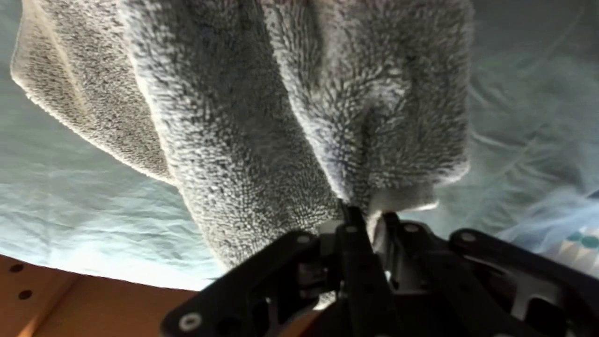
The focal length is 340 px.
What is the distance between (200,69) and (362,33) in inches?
2.70

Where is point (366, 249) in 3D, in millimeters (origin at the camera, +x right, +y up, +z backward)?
(20, -25, -110)

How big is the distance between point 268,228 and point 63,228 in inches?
8.05

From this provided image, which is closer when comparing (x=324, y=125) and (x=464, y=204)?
(x=324, y=125)

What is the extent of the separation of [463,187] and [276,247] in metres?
0.232

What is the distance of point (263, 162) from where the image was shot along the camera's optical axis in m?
0.167

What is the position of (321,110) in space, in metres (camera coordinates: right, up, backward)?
(0.008, 0.025, -0.143)

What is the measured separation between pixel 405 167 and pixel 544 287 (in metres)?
0.067

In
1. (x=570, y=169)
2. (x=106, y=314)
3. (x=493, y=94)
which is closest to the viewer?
(x=493, y=94)

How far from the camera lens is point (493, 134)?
271mm

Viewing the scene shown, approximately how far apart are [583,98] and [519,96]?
57 millimetres

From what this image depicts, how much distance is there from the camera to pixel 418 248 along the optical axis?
11.3 centimetres

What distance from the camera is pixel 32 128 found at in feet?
0.782

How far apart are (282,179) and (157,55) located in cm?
7.8

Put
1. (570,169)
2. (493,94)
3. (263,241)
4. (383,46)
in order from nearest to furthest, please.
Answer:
(383,46) → (263,241) → (493,94) → (570,169)

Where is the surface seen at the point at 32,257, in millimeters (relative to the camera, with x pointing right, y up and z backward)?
(-238, -76, -303)

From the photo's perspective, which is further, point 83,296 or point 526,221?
point 83,296

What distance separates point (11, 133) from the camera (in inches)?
9.39

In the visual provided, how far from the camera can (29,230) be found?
27.8 cm

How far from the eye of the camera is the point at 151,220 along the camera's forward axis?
0.941 feet

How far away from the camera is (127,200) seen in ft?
0.895

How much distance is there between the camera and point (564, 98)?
0.266m

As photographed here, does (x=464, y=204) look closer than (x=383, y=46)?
No
